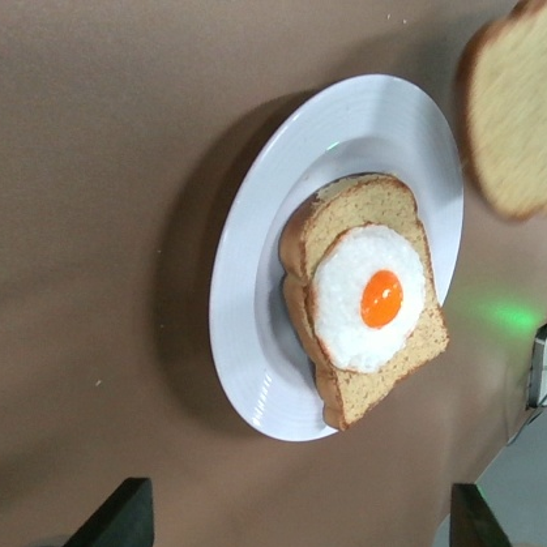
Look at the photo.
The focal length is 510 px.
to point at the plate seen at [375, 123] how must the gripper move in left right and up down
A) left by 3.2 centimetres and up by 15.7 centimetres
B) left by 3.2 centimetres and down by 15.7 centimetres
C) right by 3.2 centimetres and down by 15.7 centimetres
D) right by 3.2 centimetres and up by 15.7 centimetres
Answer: D) right by 3.2 centimetres and up by 15.7 centimetres
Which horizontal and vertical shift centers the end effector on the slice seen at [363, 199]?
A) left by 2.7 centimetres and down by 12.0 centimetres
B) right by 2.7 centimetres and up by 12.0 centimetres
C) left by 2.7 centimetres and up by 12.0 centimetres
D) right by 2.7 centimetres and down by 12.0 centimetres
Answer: B) right by 2.7 centimetres and up by 12.0 centimetres
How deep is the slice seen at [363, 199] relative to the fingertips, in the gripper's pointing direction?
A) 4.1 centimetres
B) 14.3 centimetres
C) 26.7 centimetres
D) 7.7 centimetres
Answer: B) 14.3 centimetres
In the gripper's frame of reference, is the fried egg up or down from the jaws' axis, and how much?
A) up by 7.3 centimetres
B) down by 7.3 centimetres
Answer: A) up by 7.3 centimetres
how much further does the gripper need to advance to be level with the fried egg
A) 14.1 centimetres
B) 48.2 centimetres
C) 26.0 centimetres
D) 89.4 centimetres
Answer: A) 14.1 centimetres
